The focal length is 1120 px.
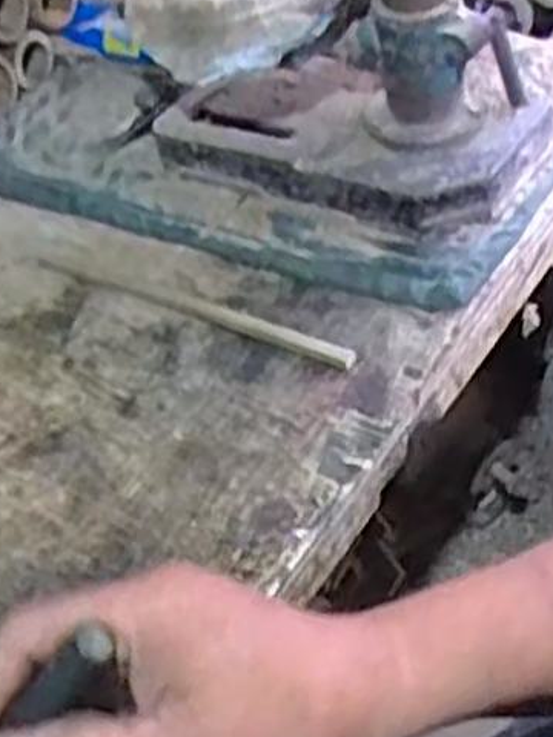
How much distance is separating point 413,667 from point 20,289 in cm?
55.8

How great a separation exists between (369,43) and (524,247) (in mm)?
176

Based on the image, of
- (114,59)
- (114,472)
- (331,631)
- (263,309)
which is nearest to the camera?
(331,631)

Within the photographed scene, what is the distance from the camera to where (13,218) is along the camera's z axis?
2.985ft

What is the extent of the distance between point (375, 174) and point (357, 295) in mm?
91

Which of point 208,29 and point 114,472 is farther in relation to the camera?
point 208,29

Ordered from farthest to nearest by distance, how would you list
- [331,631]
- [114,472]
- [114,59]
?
[114,59] > [114,472] > [331,631]

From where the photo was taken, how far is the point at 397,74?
2.569 feet

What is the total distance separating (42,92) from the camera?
1028 millimetres

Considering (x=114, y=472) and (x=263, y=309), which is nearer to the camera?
(x=114, y=472)

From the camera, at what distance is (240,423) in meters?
0.698

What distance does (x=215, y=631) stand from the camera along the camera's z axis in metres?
0.339

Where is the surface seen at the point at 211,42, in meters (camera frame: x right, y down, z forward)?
(-0.042, -0.216, 0.778)

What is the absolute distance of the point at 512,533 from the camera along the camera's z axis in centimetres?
124.4

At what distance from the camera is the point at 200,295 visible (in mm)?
800

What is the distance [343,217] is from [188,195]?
140mm

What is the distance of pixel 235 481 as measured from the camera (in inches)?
26.16

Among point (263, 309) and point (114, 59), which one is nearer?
point (263, 309)

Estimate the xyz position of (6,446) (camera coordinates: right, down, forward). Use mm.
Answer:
(-166, 49, 714)

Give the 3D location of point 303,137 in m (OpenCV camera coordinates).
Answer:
(0.021, -0.166, 0.833)

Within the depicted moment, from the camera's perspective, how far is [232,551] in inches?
24.71

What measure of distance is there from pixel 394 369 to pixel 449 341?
0.136 ft

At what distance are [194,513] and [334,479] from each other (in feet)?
0.275
